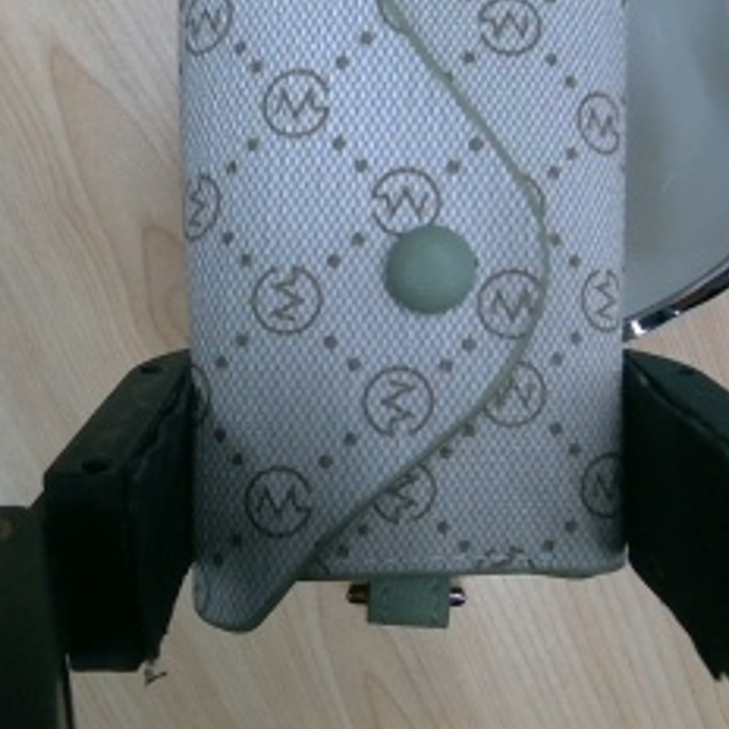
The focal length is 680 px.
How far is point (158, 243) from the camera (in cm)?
20.5
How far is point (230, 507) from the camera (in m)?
0.09
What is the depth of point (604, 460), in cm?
8.8
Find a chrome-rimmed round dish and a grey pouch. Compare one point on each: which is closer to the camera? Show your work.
Chrome-rimmed round dish: pixel (724, 130), depth ~ 13.2 cm
Grey pouch: pixel (400, 290), depth ~ 8.2 cm
Compare the depths: 8.2 < 13.2
Closer: grey pouch
